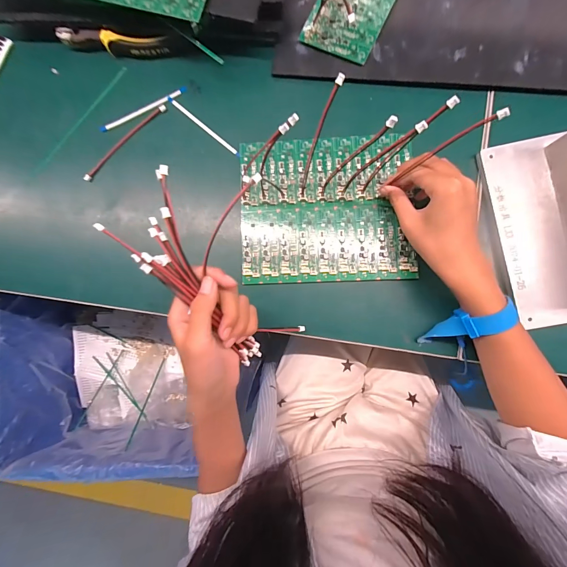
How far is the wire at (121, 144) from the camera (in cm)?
37.5
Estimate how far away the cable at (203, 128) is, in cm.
37.0
